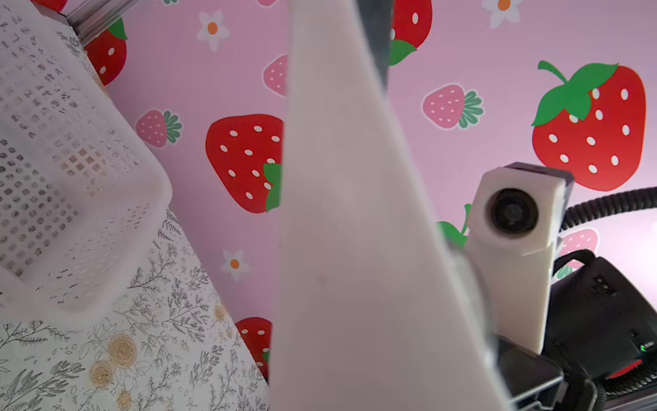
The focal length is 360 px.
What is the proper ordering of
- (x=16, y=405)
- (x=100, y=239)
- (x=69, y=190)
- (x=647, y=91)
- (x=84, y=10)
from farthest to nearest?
(x=84, y=10)
(x=647, y=91)
(x=69, y=190)
(x=100, y=239)
(x=16, y=405)

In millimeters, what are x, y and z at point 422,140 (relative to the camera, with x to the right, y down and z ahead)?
(158, -99, 625)

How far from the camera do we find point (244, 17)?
25.32 inches

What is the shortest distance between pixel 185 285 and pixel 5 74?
32.9 centimetres

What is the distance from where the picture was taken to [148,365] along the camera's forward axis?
0.43m

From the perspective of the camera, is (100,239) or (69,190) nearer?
(100,239)

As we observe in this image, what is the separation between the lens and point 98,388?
36.1cm

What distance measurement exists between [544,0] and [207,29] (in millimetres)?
543

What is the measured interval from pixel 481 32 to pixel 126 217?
0.57m

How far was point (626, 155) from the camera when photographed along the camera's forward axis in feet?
1.91

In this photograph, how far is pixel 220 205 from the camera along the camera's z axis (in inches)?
27.16

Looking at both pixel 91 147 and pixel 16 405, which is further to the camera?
pixel 91 147

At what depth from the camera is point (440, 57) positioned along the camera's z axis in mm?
606

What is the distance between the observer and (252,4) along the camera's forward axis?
2.097 ft

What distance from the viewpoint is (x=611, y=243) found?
0.60 metres

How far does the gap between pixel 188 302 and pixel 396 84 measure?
47.7cm

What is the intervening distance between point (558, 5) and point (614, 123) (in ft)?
0.62

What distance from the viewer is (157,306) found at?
49.5 centimetres

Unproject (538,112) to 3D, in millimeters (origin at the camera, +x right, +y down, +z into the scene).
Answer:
(335, -135, 594)

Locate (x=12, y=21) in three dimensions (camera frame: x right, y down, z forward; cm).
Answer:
(-32.7, -17.6, 38.7)

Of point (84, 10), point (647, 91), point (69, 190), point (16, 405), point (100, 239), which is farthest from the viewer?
point (84, 10)

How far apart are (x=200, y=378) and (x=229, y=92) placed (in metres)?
0.45

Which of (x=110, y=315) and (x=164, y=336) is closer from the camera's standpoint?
(x=110, y=315)
